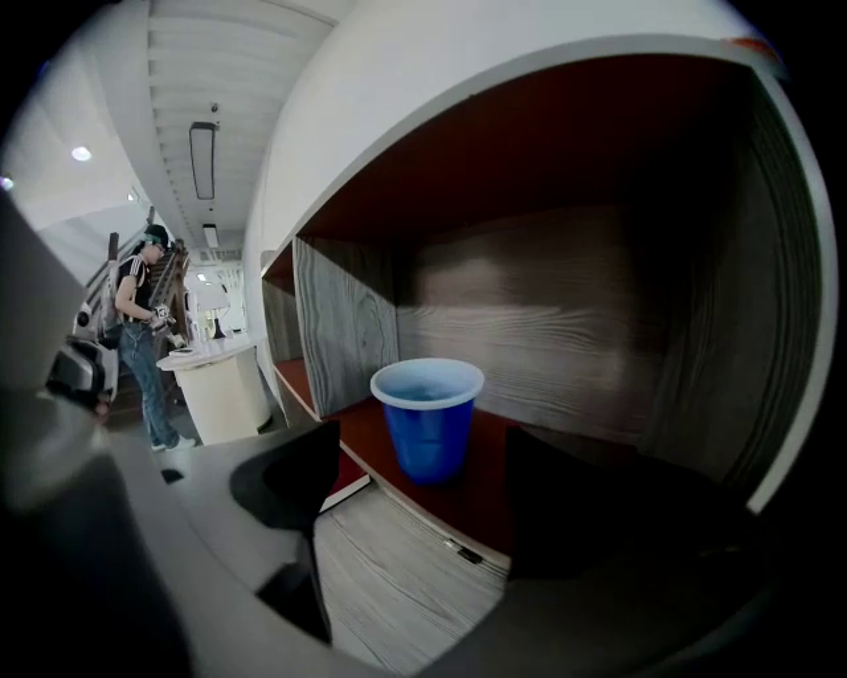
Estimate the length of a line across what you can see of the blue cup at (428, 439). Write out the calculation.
Real span ≈ 9.5 cm
Opposite edges: (428, 358), (428, 484)
Span in pixels = 484 − 358 = 126 px
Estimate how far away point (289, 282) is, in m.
0.418
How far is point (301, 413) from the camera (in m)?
0.459
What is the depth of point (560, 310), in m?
0.150
